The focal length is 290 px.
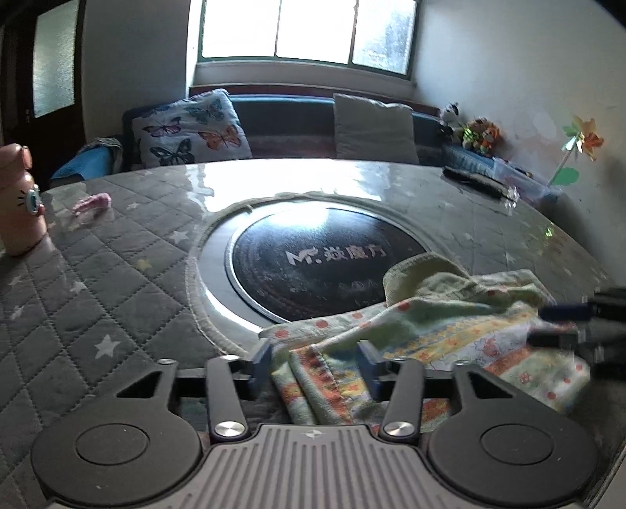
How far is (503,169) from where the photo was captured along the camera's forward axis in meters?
1.42

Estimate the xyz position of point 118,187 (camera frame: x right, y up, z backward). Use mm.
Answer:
(-365, 164, -434)

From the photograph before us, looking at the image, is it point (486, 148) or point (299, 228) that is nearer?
point (299, 228)

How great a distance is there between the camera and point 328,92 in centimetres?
205.4

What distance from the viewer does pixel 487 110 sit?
66.26 inches

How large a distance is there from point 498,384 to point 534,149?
83.85 inches

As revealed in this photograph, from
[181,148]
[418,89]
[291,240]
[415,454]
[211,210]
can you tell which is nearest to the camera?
[415,454]

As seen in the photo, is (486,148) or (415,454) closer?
(415,454)

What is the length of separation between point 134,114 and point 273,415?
1980mm

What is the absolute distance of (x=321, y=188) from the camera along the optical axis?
475mm

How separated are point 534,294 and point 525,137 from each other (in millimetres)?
1942

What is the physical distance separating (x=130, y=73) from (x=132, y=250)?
191.5cm

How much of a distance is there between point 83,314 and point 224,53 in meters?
2.73

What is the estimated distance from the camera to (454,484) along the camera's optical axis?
0.123 feet

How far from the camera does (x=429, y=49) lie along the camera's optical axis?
6.706 ft

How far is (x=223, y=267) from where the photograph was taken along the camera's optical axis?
292 mm

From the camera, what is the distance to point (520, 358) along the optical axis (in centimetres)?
18.9

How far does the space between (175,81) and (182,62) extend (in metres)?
0.14

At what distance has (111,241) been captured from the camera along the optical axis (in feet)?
0.98

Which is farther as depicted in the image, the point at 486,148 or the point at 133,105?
the point at 486,148

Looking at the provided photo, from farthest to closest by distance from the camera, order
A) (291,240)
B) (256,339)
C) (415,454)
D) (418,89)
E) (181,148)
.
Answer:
(418,89)
(181,148)
(291,240)
(256,339)
(415,454)

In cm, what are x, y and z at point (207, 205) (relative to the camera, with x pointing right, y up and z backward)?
(-15.4, 10.0, -38.8)

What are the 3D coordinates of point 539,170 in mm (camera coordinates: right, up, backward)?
(1485, 696, -1405)
